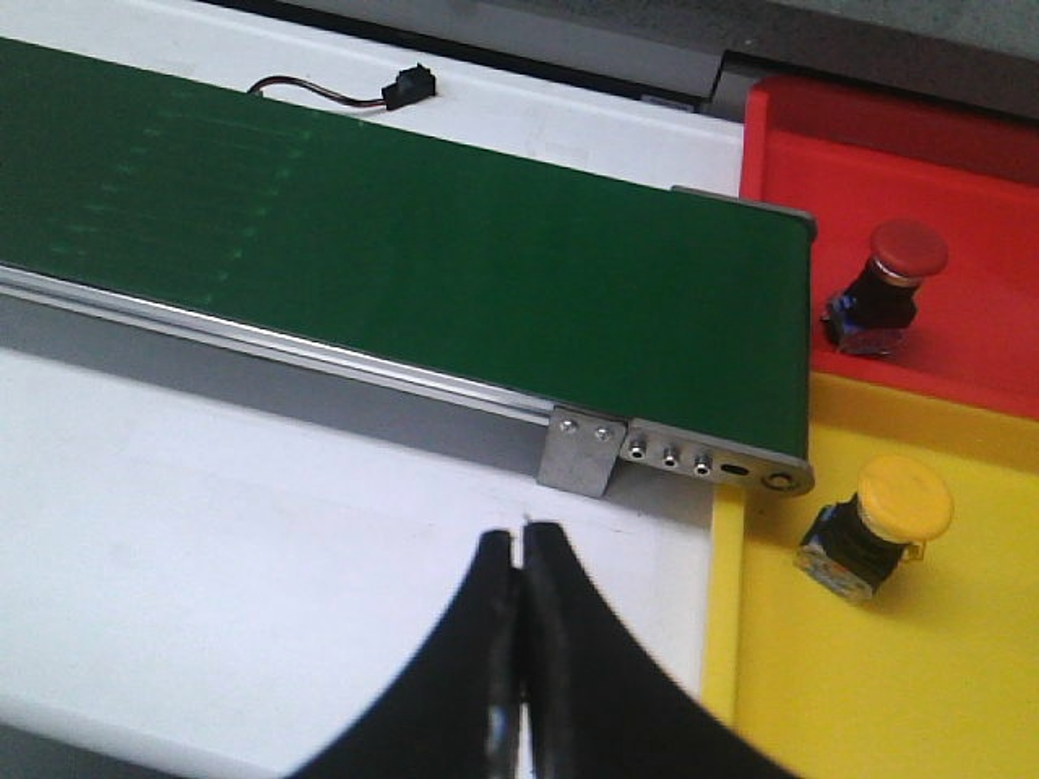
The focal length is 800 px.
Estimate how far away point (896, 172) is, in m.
0.555
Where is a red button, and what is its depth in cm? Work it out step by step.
Position in the image: (911, 250)
Edge pixels: (872, 249), (947, 249)
Size in pixels = 947 − 872 = 75 px
True size ≈ 3.6 cm
Distance = focal length × true size / size in pixels = 800 × 3.6 / 75 = 38.4 cm
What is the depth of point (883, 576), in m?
0.345
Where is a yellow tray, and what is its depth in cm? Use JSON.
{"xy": [914, 682], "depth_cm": 35.3}
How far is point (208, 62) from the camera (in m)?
0.570
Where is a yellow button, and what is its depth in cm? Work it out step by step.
Position in the image: (903, 499)
Edge pixels: (859, 499), (952, 499)
Size in pixels = 952 − 859 = 93 px
True size ≈ 3.7 cm
Distance = focal length × true size / size in pixels = 800 × 3.7 / 93 = 31.8 cm
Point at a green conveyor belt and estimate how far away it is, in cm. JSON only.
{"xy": [593, 292], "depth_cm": 37.8}
